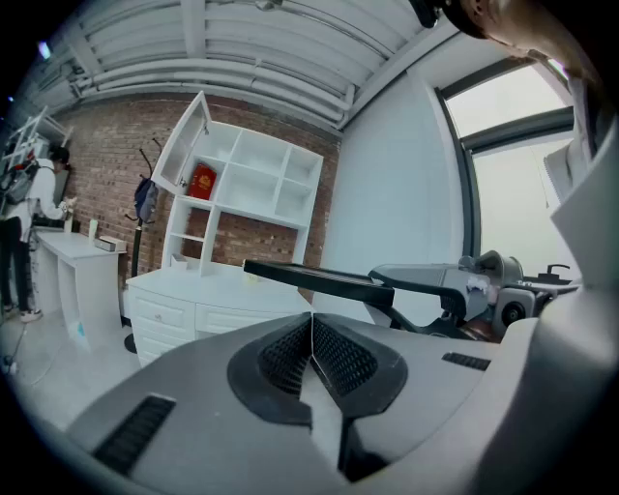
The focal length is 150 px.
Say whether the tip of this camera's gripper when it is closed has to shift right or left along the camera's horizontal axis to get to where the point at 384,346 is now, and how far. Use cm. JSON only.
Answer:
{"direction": "right", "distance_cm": 2.9}

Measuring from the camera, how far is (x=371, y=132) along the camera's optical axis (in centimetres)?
119.8

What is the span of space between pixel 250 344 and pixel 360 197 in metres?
1.352

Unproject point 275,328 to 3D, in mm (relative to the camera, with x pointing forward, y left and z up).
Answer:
(83, 22, -52)

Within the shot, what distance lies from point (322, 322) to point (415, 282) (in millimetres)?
84

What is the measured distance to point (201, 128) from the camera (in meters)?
0.759

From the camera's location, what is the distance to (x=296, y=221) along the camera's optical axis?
1136 mm

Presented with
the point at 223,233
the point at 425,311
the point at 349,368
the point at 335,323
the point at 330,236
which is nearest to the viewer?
the point at 349,368

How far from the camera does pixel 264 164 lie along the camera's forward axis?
125.3 cm

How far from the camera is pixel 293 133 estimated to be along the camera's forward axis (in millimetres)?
1438

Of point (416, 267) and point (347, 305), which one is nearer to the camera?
point (416, 267)

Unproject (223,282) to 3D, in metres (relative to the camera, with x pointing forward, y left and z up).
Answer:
(0.920, 0.602, -0.259)

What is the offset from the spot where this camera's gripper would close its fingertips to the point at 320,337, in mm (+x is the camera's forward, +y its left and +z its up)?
(-15, 0, -13)

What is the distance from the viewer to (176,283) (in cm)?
65.4

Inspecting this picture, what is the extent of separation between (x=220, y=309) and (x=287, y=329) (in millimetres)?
735

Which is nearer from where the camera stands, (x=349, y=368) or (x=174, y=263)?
(x=349, y=368)

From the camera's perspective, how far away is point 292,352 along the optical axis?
0.267ft

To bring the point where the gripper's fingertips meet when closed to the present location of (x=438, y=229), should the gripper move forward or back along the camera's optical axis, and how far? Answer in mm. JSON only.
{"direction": "forward", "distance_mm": 518}

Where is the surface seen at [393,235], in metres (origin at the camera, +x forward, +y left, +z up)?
(0.888, -0.549, 0.070)

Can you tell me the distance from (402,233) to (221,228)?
143.3 centimetres

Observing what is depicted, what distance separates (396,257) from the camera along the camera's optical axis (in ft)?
2.765

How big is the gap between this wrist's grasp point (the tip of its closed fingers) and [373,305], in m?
0.050

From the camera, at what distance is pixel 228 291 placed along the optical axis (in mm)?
812

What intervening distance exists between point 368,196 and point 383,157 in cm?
37.2

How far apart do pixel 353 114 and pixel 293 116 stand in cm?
72.3

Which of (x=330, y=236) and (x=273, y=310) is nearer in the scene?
(x=273, y=310)

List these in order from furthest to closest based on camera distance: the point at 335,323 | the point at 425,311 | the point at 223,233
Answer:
the point at 223,233, the point at 425,311, the point at 335,323
